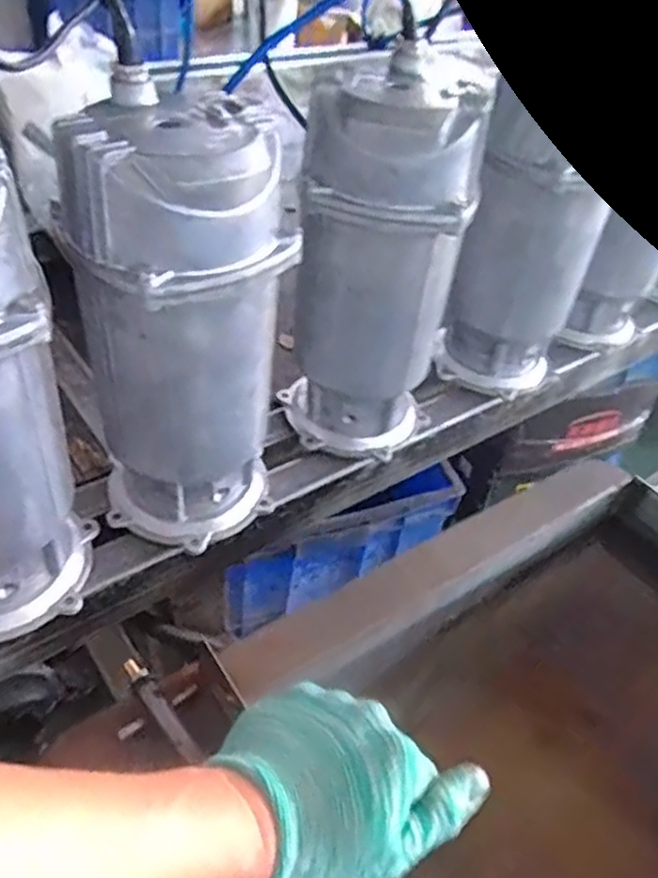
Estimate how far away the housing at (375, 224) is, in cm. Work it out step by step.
Edge pixels: (412, 41), (346, 454)
True span ≈ 33.3 cm
Span in pixels = √((412 - 346)² + (454 - 41)²) = 418 px
Focal length ≈ 700 px
Distance from the camera = focal length · true span / span in pixels = 700 · 33.3 / 418 = 55.8 cm
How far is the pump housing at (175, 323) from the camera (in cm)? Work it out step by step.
Edge pixels: (111, 99), (197, 551)
True span ≈ 31.0 cm
Span in pixels = √((197 - 111)² + (551 - 99)²) = 460 px
Distance from the camera = focal length · true span / span in pixels = 700 · 31.0 / 460 = 47.2 cm
